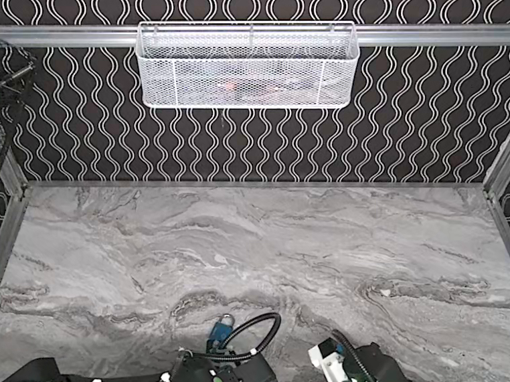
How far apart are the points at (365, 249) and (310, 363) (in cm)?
39.4
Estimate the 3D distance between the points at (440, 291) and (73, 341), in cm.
75.0
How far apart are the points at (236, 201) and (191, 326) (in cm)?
34.5
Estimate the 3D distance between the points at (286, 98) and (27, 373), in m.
0.657
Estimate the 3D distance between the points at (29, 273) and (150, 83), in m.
0.485
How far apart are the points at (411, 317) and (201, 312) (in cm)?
42.0
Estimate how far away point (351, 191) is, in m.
1.219
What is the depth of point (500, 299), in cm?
102.5
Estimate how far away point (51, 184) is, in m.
1.252
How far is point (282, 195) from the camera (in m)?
1.201
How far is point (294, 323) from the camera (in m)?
0.991
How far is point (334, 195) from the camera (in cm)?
121.2
